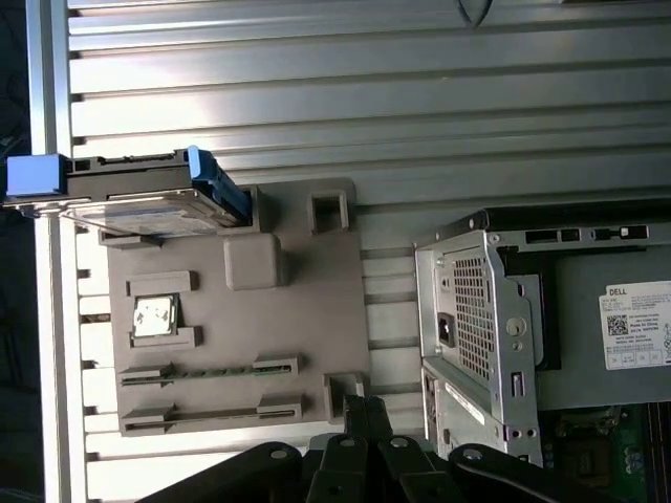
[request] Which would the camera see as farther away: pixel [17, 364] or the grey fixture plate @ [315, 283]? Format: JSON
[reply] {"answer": "pixel [17, 364]"}
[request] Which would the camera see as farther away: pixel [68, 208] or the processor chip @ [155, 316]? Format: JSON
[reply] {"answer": "processor chip @ [155, 316]"}
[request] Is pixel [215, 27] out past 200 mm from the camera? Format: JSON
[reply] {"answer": true}
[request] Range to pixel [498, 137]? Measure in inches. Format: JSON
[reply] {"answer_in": 14.7}
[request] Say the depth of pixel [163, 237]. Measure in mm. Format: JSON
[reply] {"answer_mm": 348}
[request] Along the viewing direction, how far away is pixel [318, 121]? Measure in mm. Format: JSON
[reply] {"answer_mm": 372}
